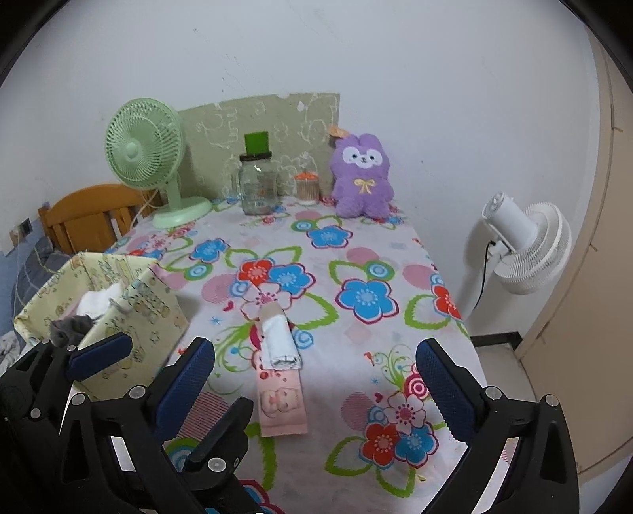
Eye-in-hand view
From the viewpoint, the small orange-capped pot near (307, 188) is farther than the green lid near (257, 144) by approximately 102 mm.
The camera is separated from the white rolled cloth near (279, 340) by 224 mm.
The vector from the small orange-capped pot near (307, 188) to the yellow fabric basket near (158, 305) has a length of 435 mm.
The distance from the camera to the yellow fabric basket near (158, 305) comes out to 211 mm.
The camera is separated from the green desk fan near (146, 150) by 364 mm.
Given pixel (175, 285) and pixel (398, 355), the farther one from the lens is pixel (175, 285).
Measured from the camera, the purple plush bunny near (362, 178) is 486 mm away.
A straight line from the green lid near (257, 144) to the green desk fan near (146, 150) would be 238 mm long.
